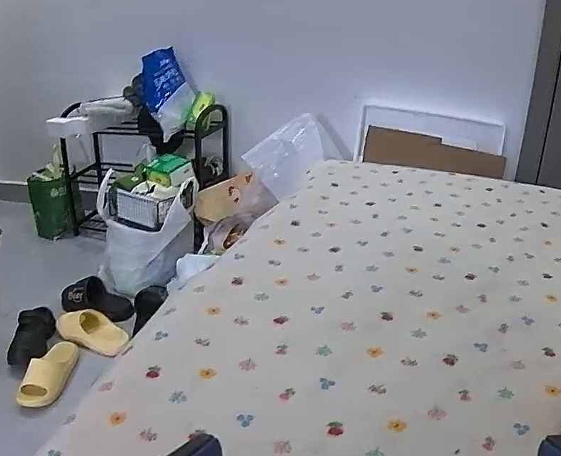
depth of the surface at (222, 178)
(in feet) 6.4 feet
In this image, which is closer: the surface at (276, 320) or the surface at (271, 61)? the surface at (276, 320)
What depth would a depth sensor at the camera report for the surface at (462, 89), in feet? 5.2 feet
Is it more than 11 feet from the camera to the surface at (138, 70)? no
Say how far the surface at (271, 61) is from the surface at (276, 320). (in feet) 5.3 feet
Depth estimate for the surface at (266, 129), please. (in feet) 6.1 feet
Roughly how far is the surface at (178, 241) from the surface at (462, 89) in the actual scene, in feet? 3.3 feet
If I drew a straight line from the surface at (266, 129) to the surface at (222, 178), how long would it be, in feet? 0.8 feet
